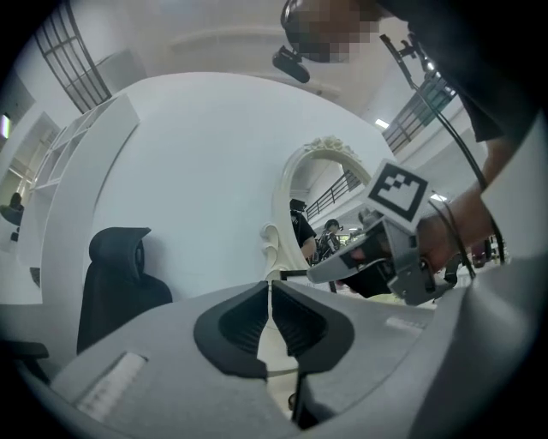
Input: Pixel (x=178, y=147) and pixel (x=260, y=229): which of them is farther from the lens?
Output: pixel (x=178, y=147)
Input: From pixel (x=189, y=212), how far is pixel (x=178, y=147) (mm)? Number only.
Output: 347
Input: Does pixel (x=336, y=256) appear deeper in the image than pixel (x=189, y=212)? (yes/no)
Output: no
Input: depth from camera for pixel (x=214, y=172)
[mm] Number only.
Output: 454
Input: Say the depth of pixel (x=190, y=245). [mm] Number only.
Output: 378
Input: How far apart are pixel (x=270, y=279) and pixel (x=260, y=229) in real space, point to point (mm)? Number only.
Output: 157
